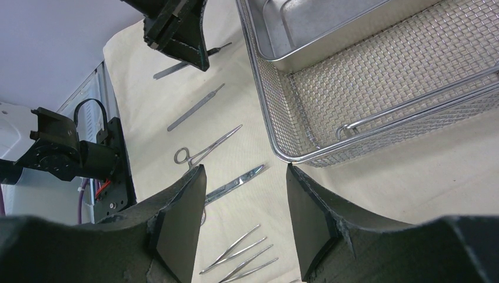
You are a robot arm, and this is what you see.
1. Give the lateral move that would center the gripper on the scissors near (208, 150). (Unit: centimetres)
Left 5.5 centimetres
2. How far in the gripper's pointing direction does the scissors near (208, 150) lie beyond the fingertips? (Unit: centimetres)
14.1 centimetres
